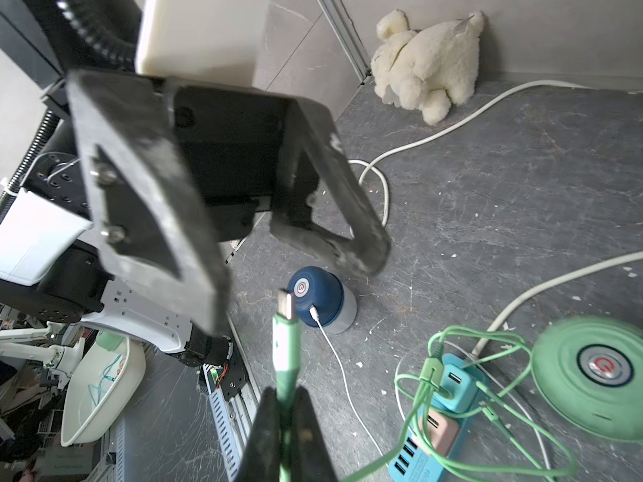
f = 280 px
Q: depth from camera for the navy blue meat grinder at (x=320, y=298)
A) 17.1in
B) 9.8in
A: A
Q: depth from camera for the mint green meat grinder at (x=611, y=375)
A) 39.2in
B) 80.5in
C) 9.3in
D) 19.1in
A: C
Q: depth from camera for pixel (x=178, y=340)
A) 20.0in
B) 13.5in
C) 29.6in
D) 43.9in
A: A
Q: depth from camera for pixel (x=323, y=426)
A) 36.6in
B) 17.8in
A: B
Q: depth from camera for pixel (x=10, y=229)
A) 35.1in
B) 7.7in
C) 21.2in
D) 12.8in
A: B
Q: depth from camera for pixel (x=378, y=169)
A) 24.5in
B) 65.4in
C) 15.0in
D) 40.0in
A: A
